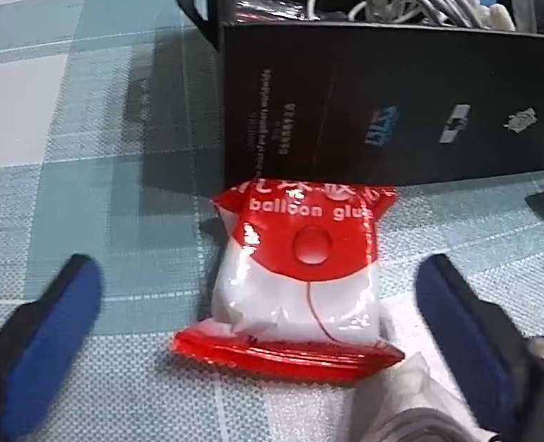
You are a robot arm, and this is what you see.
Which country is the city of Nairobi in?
Nairobi is in Kenya.

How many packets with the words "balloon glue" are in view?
Just one

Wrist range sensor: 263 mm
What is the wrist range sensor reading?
263 mm

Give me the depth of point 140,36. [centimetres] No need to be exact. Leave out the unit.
21

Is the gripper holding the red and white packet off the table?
No, it's resting on the cloth

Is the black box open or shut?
Open

